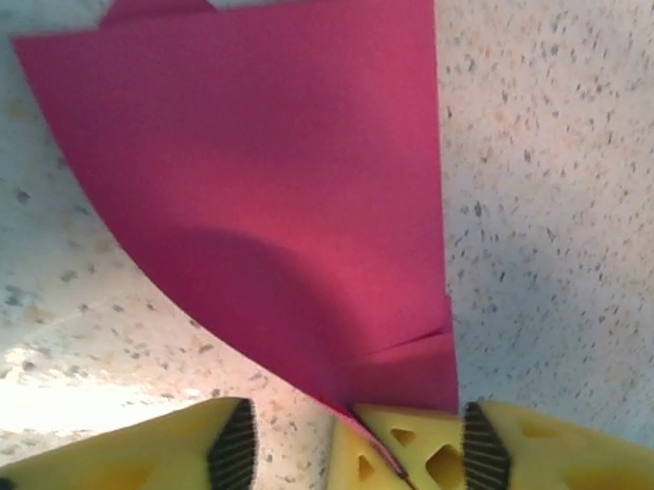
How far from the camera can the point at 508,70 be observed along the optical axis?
0.539ft

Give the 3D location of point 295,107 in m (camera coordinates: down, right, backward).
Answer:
(-0.032, -0.007, -0.128)

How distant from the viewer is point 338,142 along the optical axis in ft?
0.448

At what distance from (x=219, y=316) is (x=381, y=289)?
47 millimetres

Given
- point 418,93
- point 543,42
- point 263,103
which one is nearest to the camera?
point 263,103

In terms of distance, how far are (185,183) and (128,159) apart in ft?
0.043

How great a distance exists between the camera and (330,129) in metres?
0.134

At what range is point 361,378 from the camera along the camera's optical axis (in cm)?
16.2

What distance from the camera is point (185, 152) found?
120mm

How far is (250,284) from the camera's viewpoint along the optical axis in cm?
13.7

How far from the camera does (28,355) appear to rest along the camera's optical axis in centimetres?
11.9

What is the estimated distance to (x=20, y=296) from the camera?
0.115m

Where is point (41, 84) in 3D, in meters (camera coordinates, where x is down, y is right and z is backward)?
(-0.031, -0.055, -0.106)

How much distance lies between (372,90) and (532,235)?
0.089 meters

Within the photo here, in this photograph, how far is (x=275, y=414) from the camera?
156 millimetres

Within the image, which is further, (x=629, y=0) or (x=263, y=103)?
(x=629, y=0)

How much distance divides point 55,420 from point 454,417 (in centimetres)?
10.4

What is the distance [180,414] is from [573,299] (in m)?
0.177

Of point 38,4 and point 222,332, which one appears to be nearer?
point 38,4

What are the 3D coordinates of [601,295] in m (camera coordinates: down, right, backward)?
(0.021, 0.115, -0.223)

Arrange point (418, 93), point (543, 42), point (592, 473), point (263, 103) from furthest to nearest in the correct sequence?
point (543, 42) → point (418, 93) → point (263, 103) → point (592, 473)

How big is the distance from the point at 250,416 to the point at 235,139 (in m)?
0.061

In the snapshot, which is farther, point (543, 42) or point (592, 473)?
point (543, 42)
